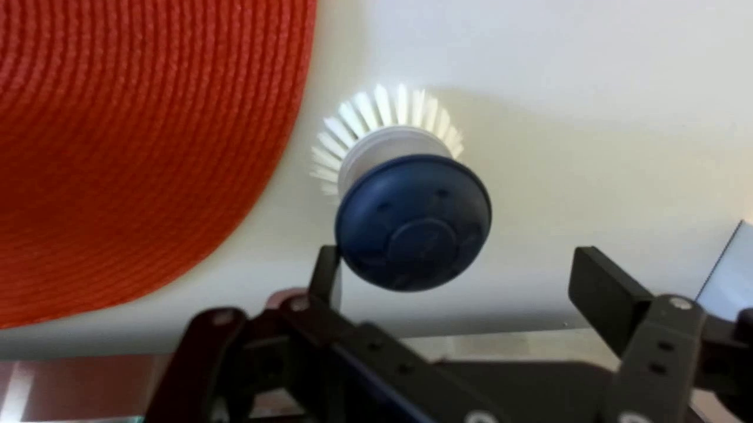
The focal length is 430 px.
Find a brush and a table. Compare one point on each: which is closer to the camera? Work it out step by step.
Brush: pixel (399, 187), depth: about 14.0 cm
Table: pixel (558, 106), depth: about 21.2 cm
Compare the depths: 14.0 < 21.2
Closer: brush
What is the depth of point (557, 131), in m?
0.219
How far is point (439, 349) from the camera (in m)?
0.242
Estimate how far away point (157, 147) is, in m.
0.196
